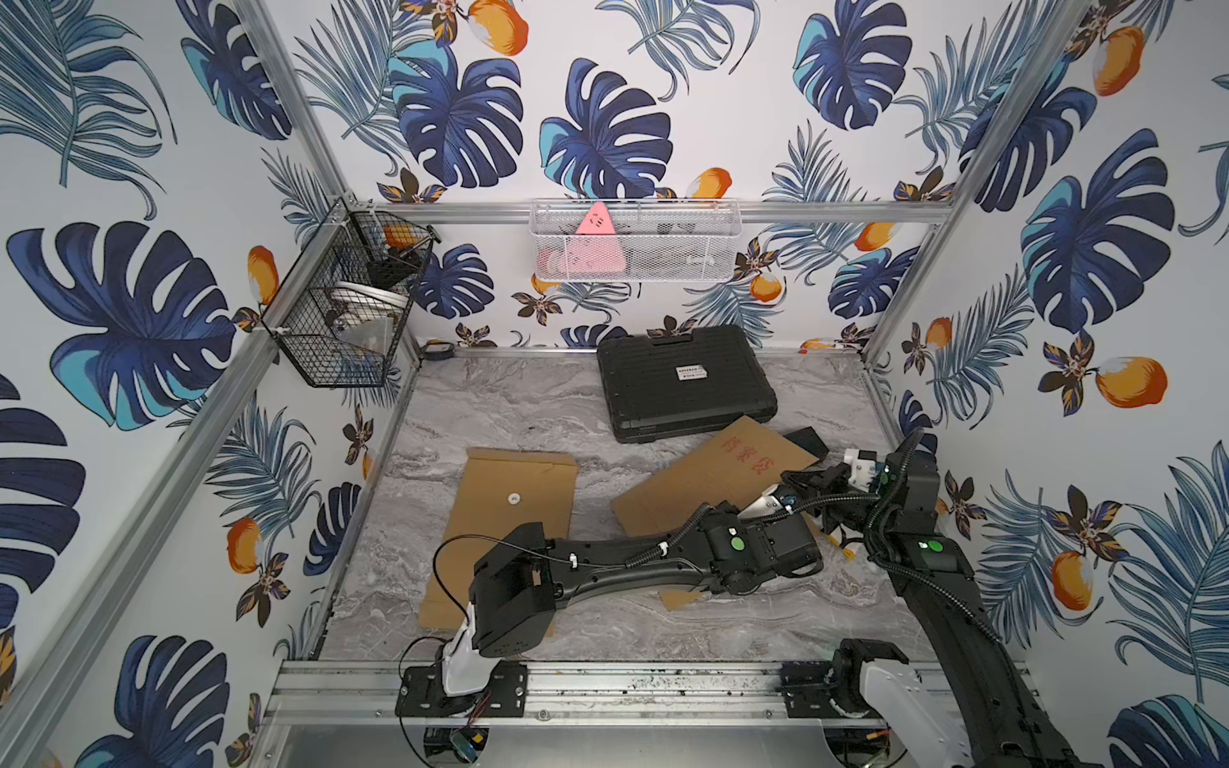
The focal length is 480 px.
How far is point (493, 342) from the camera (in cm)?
127.7
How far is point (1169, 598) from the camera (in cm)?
57.2
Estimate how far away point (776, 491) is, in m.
0.699
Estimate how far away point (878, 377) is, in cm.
124.9
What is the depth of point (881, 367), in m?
1.243
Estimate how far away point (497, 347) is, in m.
1.282
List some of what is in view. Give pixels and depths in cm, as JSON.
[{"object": "pink triangular item", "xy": [596, 243], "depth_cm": 93.8}, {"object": "black wire basket", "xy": [373, 264], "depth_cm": 99.2}, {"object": "black round tape roll", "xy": [434, 350], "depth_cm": 123.8}]
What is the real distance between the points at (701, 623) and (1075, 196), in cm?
87.7
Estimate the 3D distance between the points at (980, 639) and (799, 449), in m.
0.397
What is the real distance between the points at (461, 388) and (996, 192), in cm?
116.5
